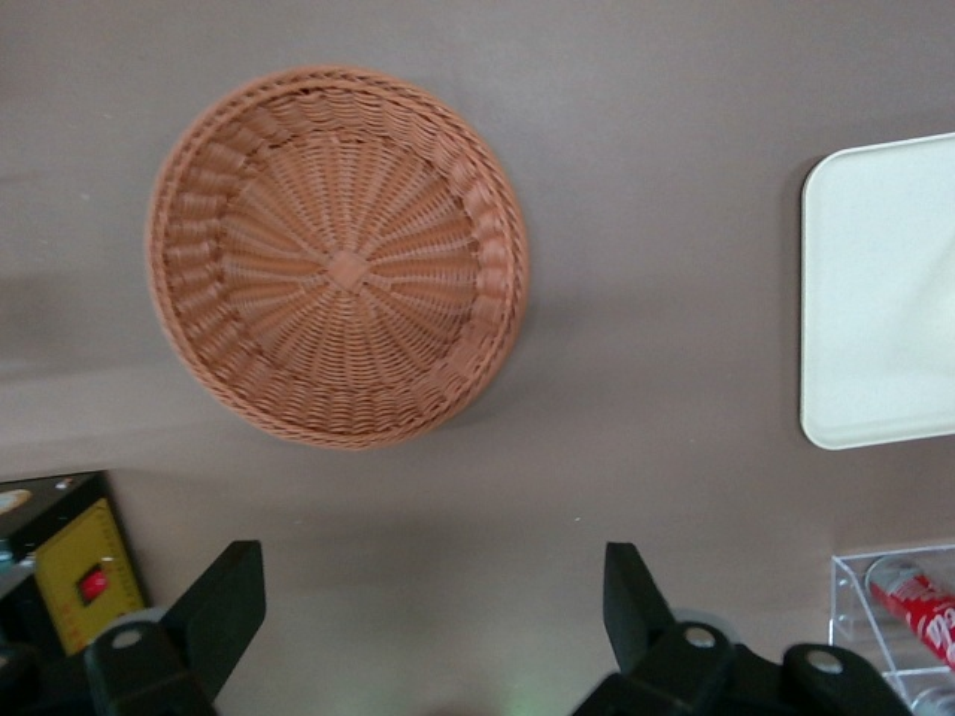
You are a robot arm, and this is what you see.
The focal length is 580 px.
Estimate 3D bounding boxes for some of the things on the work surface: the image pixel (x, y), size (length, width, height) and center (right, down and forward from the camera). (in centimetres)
- round wicker basket: [336, 255]; [28.2, 28.1, 5.7]; [-10.6, -7.3, 47.3] cm

